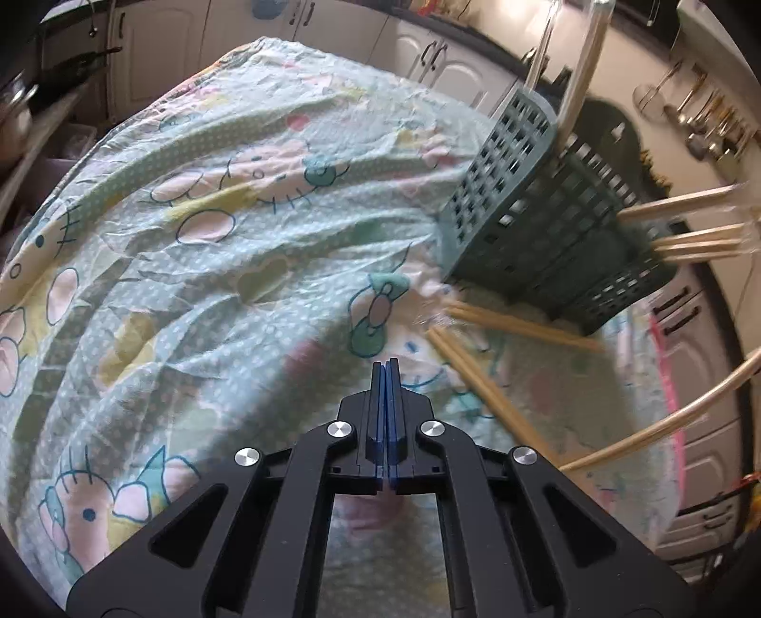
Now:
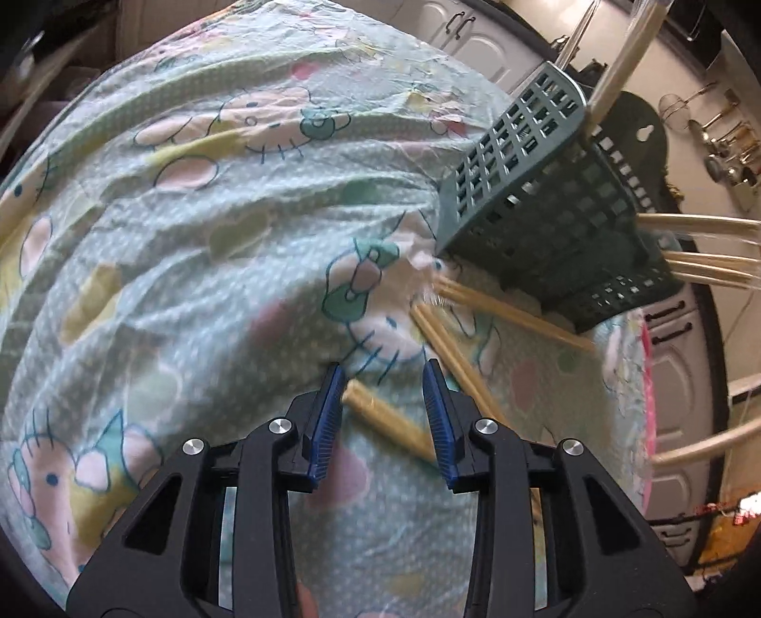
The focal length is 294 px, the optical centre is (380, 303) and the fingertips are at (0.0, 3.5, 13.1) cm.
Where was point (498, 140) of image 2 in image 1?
[485, 166]
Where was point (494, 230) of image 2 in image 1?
[493, 251]
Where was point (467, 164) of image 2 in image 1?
[460, 194]
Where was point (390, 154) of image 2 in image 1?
[390, 193]
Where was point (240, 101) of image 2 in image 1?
[245, 155]
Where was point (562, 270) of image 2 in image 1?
[560, 278]
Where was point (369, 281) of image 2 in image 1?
[384, 314]
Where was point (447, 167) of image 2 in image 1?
[442, 198]
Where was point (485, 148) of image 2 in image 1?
[475, 176]
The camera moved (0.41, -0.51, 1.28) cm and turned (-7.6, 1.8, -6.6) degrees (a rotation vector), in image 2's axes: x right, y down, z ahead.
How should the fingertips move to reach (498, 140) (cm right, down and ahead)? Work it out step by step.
Same point in image 1: (485, 166)
Lens distortion: too large to triangulate
Depth ≈ 14.0 cm
Right of the camera ≈ 6.8 cm
Down from the camera ≈ -9.3 cm
From the fingertips = (right, down, depth) - fingertips = (6.8, -9.3, 14.0) - (0.0, 3.5, 13.1) = (6.8, -12.8, 0.9) cm
Would the fingertips close on that exact spot? no
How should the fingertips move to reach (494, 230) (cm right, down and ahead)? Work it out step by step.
Same point in image 1: (493, 251)
Lens distortion: small
Corrected for the turn = (493, 251) rotated by (7.6, -1.8, 6.6) degrees = (493, 224)
Parallax in y = 224 - 230 = -6 px, too small to triangulate
Depth ≈ 14.7 cm
Right of the camera ≈ 6.2 cm
Down from the camera ≈ -3.9 cm
From the fingertips = (right, down, depth) - fingertips = (6.2, -3.9, 14.7) - (0.0, 3.5, 13.1) = (6.2, -7.4, 1.6) cm
Would the fingertips close on that exact spot? no
